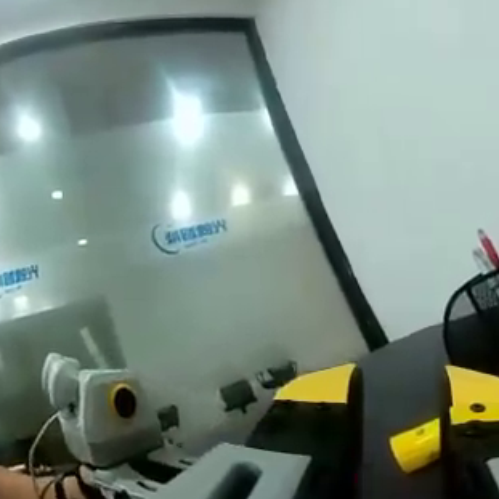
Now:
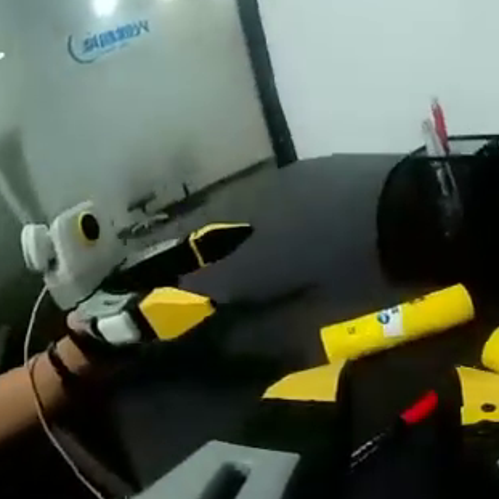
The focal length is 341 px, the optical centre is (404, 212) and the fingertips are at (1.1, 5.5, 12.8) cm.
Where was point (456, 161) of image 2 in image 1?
out of view
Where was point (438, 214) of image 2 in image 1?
out of view
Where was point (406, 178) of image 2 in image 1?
[465, 304]
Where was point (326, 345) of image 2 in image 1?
[395, 452]
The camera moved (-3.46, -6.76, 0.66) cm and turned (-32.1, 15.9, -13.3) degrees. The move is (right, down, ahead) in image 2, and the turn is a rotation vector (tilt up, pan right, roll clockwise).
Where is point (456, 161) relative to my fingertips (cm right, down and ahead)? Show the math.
Same point in image 1: out of view, so can't triangulate
Estimated depth ~ 32.9 cm
Right of the camera = (x - centre x) * depth / focal length = (456 - 404) * 32.9 / 341 = 5.0 cm
Down from the camera = (y - centre y) * depth / focal length = (161 - 212) * 32.9 / 341 = -4.9 cm
From the fingertips = (right, down, depth) - fingertips = (5.0, -4.9, 32.9) - (1.1, 5.5, 12.8) = (3.9, -10.4, 20.1) cm
Between the fingers? no
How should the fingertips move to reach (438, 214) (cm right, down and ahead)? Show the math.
Same point in image 1: out of view, so can't triangulate
Estimated depth ~ 36.4 cm
Right of the camera = (x - centre x) * depth / focal length = (438 - 404) * 36.4 / 341 = 3.6 cm
Down from the camera = (y - centre y) * depth / focal length = (214 - 212) * 36.4 / 341 = 0.2 cm
From the fingertips = (right, down, depth) - fingertips = (3.6, 0.2, 36.4) - (1.1, 5.5, 12.8) = (2.5, -5.3, 23.6) cm
Between the fingers? no
